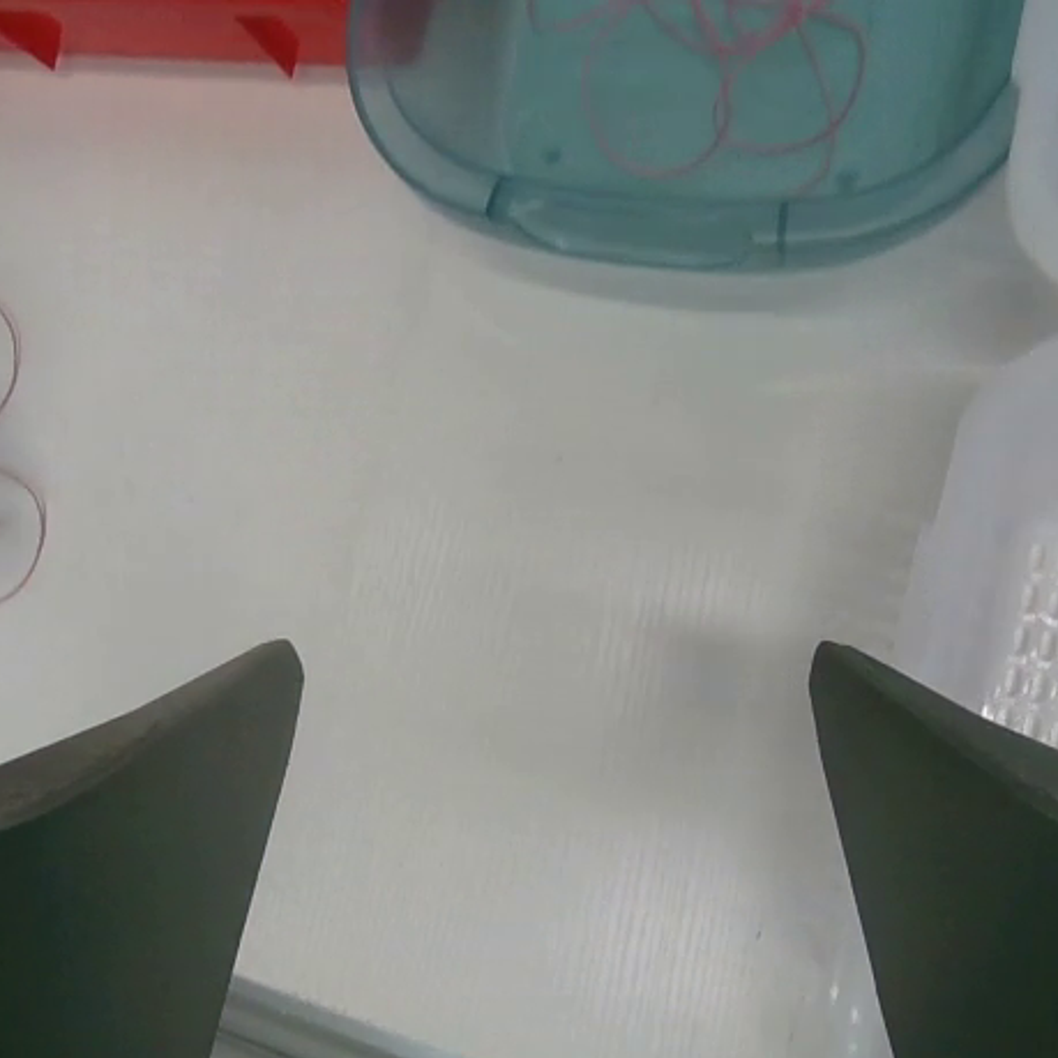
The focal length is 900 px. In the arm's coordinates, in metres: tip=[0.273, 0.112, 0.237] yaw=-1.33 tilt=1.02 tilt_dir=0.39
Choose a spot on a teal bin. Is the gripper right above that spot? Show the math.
Teal bin: pixel (669, 231)
Spot straight below the gripper: (694, 671)
Gap right in the picture ~ 0.004 m
Gap up in the picture ~ 0.150 m
Picture right, in the arm's axes = (cos(yaw), sin(yaw)) = (cos(-1.33), sin(-1.33)) = (0.238, -0.971)
Picture up, in the arm's axes = (-sin(yaw), cos(yaw)) = (0.971, 0.238)
Move = gap right * picture right + gap up * picture up = 0.004 * (0.238, -0.971) + 0.150 * (0.971, 0.238) = (0.147, 0.032) m
New position = tip + move = (0.273, 0.112) + (0.147, 0.032) = (0.420, 0.144) m
Distance to move = sqrt(0.147**2 + 0.032**2) = 0.150 m
Lined up (within 0.02 m)? 0.150 >= 0.02, so no
